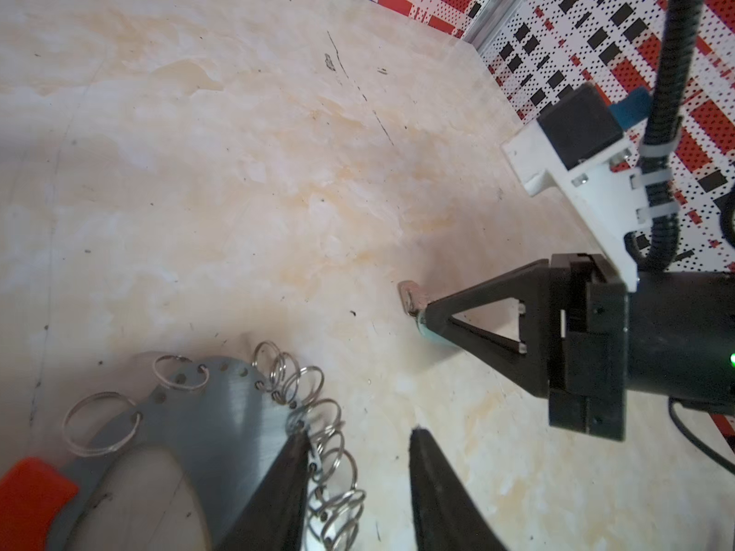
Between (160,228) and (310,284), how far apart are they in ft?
0.279

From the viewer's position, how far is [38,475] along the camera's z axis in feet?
0.335

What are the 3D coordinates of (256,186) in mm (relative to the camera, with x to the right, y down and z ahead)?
(-73, -54, 201)

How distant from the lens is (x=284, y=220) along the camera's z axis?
0.662 feet

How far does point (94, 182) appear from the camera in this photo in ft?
0.501

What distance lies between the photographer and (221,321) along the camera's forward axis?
15.7 centimetres

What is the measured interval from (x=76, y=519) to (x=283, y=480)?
9.4 centimetres

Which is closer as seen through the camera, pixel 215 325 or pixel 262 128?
pixel 215 325

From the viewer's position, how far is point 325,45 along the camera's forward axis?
316mm

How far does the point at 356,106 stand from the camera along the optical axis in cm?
29.8

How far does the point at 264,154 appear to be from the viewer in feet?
0.708

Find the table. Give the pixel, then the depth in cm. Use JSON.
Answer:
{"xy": [199, 191], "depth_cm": 17.9}

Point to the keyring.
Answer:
(217,410)

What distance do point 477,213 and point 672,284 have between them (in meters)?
0.197

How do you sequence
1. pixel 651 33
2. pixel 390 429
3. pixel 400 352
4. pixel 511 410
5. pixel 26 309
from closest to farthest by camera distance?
pixel 26 309
pixel 390 429
pixel 400 352
pixel 511 410
pixel 651 33

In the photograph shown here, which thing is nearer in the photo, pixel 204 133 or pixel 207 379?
pixel 207 379

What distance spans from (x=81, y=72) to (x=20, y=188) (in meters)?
0.081

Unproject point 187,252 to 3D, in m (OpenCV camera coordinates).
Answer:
(-0.096, -0.011, 0.162)

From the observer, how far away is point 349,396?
0.575ft
